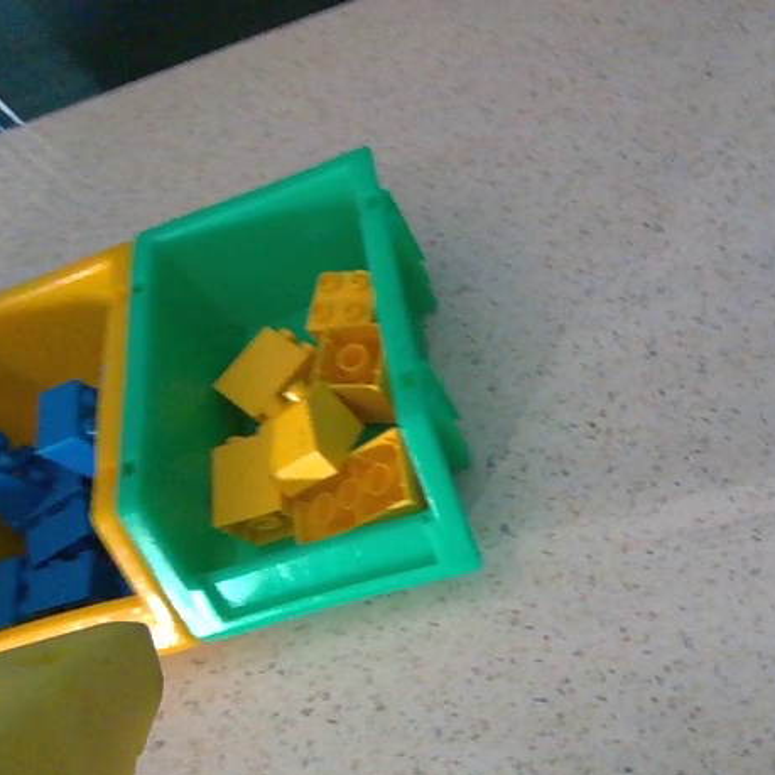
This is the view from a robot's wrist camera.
left/right shift for the green bin seen at [336, 574]: Left by 0.054 metres
the green bin seen at [336, 574] depth estimate: 0.252 metres
